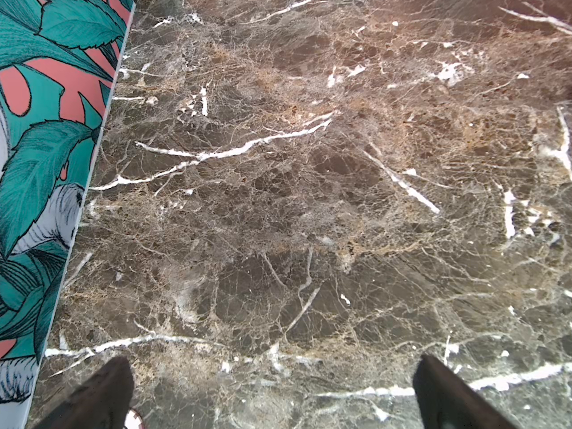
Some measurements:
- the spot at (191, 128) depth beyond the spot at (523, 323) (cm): 10.2
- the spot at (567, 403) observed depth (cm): 21.8
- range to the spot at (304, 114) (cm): 31.9
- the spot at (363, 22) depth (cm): 34.5
